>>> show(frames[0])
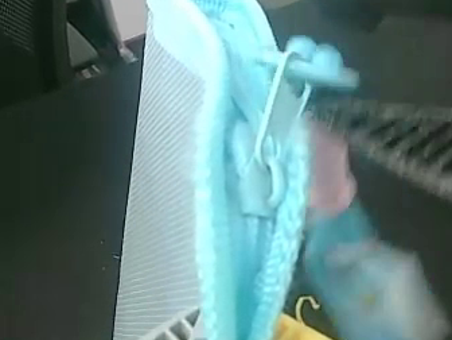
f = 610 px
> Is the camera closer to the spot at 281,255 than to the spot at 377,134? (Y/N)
Y
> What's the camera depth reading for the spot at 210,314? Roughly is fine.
About 11 centimeters
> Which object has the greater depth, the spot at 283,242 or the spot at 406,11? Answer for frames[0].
The spot at 406,11
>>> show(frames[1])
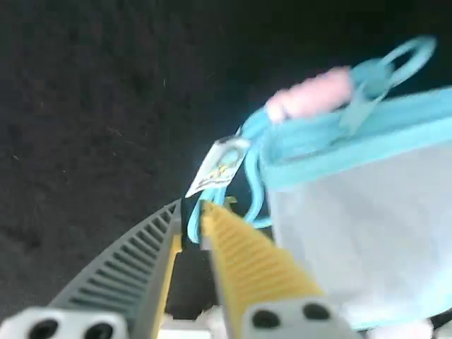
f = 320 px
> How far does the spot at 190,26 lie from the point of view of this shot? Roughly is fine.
About 14 centimeters
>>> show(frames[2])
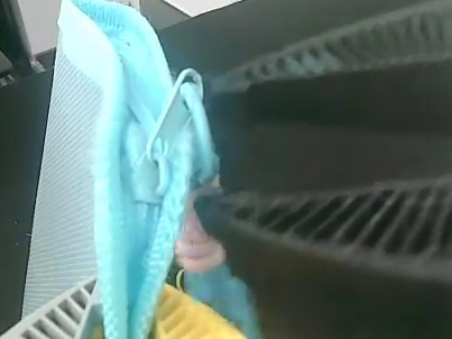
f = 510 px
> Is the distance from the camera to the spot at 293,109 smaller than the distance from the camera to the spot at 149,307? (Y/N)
N
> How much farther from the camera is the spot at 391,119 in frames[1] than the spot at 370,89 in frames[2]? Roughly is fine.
4 centimeters
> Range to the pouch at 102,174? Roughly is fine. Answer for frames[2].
About 11 centimeters
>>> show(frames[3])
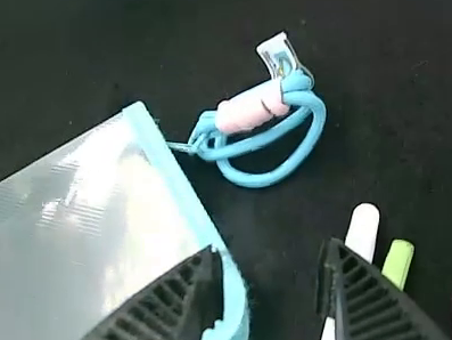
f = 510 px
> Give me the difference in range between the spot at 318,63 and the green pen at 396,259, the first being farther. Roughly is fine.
About 8 centimeters
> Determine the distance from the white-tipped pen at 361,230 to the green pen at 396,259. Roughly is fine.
About 2 centimeters
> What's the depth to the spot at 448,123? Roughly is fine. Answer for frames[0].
About 14 centimeters
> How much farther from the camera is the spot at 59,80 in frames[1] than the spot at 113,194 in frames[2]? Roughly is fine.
4 centimeters
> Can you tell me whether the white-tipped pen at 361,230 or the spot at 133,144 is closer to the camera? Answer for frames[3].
The white-tipped pen at 361,230
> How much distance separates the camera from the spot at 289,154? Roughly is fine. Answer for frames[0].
About 12 centimeters
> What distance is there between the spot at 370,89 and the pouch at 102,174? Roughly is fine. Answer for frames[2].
About 9 centimeters
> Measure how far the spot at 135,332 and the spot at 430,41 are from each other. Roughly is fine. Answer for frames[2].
About 11 centimeters
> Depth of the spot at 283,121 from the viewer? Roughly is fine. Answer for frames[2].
About 17 centimeters
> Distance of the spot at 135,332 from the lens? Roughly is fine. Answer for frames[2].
About 11 centimeters
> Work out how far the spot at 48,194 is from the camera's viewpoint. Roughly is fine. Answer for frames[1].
About 19 centimeters
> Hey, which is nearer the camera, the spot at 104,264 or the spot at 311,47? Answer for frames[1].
The spot at 104,264
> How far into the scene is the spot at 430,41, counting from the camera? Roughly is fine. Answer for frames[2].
About 15 centimeters
